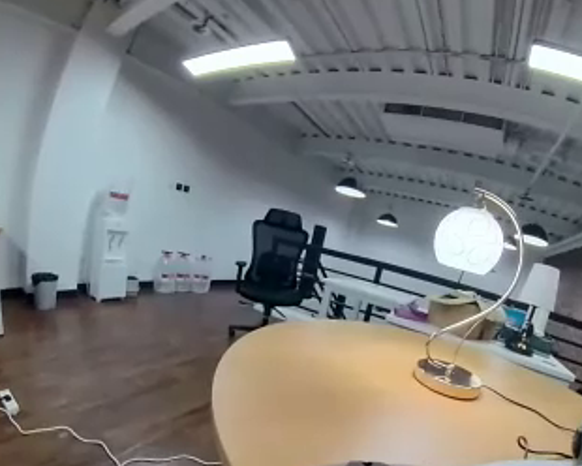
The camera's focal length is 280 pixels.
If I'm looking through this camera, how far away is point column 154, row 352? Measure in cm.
199.9
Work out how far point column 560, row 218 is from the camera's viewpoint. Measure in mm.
3883
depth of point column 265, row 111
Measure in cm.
495.5
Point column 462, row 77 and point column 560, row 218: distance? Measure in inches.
143.1
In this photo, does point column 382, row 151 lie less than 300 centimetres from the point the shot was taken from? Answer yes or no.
no
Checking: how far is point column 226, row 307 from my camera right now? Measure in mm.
3631
